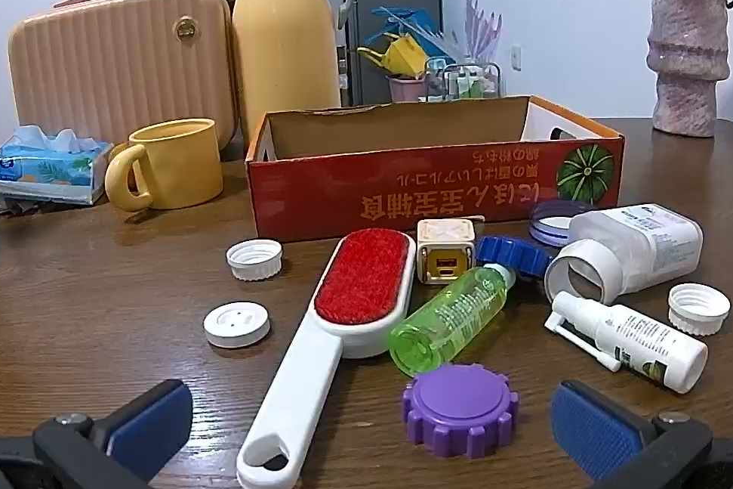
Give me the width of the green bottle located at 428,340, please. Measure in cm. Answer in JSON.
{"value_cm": 3.1}

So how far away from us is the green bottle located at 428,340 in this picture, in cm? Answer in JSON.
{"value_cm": 27.8}

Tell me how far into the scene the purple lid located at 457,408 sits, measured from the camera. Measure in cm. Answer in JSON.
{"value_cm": 24.3}

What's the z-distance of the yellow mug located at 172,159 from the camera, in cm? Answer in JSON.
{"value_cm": 54.0}

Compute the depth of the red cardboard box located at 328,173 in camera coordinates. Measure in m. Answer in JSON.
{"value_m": 0.440}

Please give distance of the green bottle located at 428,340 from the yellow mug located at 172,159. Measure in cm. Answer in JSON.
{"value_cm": 37.3}

